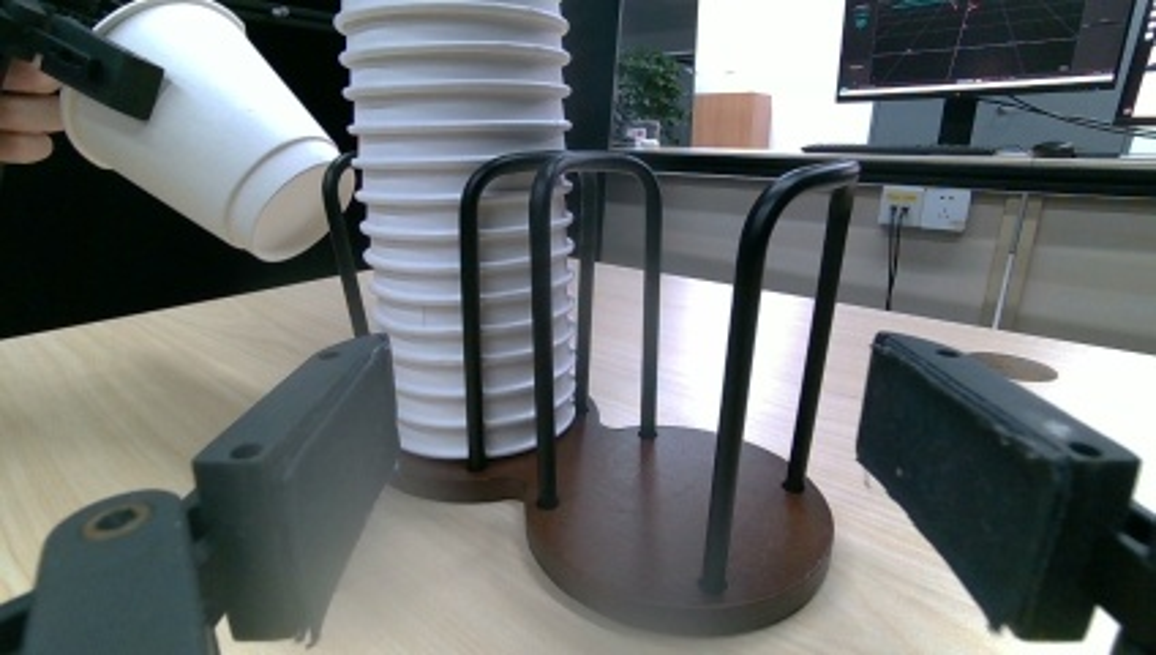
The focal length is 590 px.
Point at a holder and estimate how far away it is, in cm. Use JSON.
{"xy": [669, 533], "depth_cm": 19.3}
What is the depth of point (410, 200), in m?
0.20
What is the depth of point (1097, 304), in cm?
116.7
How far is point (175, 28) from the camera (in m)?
0.24
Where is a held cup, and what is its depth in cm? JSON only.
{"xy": [205, 124], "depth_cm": 23.6}
